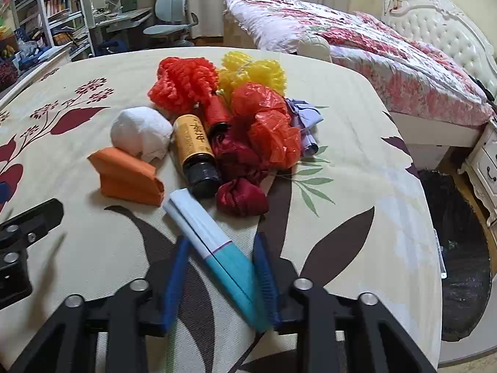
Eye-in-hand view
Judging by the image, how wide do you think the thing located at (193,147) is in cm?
2.3 cm
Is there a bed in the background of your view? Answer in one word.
Yes
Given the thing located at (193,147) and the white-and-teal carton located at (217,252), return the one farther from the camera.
The thing located at (193,147)
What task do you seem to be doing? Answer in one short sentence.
I seem to be picking up or placing an item at a pile of small objects.
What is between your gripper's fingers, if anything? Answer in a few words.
A white-and-teal box-like item
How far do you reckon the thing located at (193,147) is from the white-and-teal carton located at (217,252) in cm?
6.9 cm
